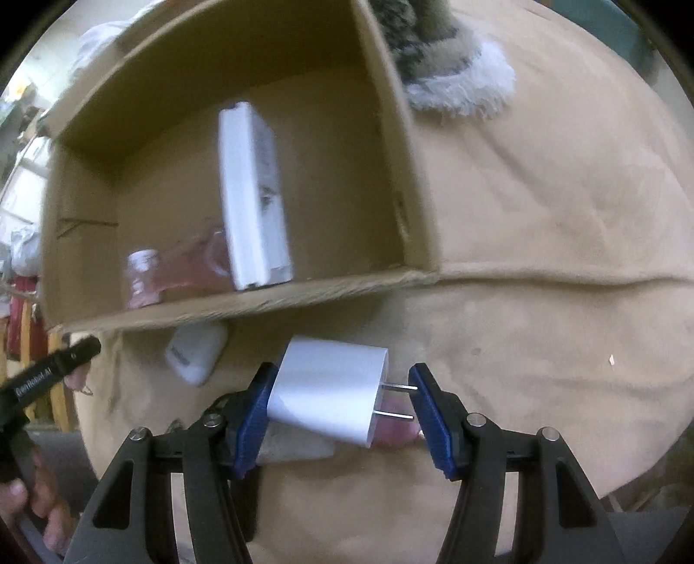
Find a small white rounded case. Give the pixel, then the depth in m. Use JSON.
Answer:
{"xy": [198, 354], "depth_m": 0.156}

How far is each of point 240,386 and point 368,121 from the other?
0.656 feet

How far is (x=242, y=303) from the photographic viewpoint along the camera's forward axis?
0.084 metres

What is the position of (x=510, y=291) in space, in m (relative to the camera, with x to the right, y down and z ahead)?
(0.102, -0.005, 0.142)

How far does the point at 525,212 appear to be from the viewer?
14.9cm

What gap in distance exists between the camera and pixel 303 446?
124mm

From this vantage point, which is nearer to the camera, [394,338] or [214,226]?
[394,338]

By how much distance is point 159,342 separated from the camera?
0.569 ft

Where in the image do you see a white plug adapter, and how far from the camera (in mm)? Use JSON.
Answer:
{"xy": [330, 391], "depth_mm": 88}

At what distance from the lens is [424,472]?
5.09 inches

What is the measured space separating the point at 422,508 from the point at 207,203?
262 mm

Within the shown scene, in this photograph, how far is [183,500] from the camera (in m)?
0.141

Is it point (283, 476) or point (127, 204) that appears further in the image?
point (127, 204)

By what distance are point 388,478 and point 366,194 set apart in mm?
177

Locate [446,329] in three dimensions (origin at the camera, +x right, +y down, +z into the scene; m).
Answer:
(0.059, 0.017, 0.146)

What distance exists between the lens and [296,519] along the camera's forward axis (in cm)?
13.2

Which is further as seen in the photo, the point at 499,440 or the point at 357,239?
the point at 357,239

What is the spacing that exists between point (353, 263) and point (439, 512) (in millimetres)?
170

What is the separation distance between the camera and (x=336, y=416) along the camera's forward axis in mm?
84
